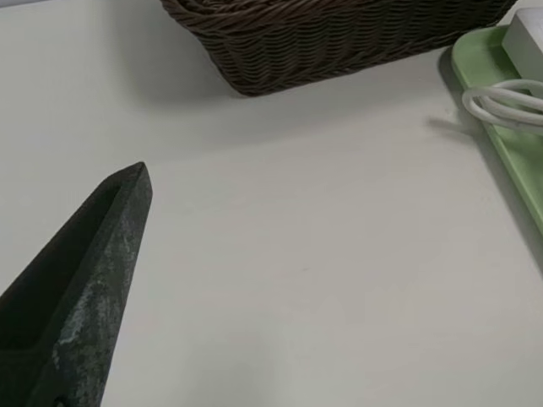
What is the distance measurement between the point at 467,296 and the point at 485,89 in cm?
13.1

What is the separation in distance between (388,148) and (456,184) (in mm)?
54

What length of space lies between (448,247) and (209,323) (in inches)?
5.88

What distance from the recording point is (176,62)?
45.3 cm

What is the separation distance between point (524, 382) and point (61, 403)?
0.861 feet

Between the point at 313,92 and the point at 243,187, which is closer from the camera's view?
the point at 243,187

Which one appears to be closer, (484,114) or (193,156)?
(484,114)

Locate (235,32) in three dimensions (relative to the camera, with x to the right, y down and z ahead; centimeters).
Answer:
(-2.1, -10.4, 33.3)

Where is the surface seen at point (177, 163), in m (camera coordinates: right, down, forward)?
(-0.065, -0.028, 0.389)

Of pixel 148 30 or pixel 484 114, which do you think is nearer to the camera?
pixel 484 114

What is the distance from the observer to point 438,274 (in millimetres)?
316

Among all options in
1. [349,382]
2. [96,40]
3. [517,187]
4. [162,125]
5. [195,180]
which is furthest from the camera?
[96,40]

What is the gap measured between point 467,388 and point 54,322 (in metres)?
0.250

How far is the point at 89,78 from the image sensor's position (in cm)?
45.2

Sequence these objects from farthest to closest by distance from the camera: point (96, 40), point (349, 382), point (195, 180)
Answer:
1. point (96, 40)
2. point (195, 180)
3. point (349, 382)

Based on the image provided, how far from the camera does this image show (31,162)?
1.327 ft

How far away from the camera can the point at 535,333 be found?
0.944 feet

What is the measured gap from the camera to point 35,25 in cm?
50.4

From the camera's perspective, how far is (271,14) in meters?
0.321

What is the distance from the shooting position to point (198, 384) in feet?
0.966

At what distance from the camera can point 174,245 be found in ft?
1.145

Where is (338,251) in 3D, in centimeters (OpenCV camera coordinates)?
(4.1, 2.9, 33.3)

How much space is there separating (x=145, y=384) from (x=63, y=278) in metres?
0.229
